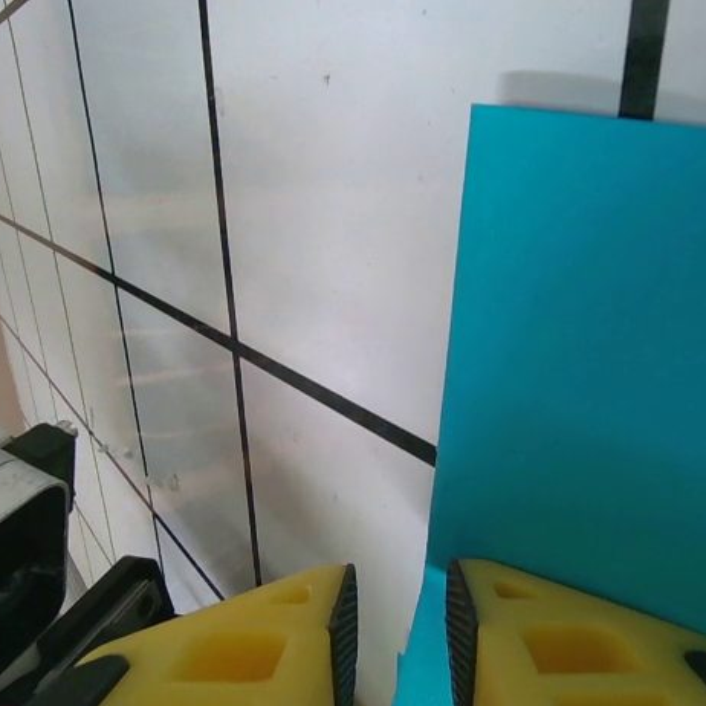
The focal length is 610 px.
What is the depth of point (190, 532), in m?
0.220
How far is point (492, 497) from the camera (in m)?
0.082
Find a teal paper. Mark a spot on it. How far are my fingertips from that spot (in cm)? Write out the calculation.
Where the fingertips would meet: pixel (404, 592), depth ≈ 9.3 cm
Teal paper: pixel (660, 436), depth ≈ 6.2 cm
Ahead = object depth - fingertip depth = 6.2 - 9.3 = -3.1 cm
Right of the fingertips ≈ 2.6 cm
Down from the fingertips ≈ -2.8 cm
Distance = √(ahead² + right² + down²) = √((-3.1)² + 2.6² + (-2.8)²) = 4.9 cm
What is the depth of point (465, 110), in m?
0.077
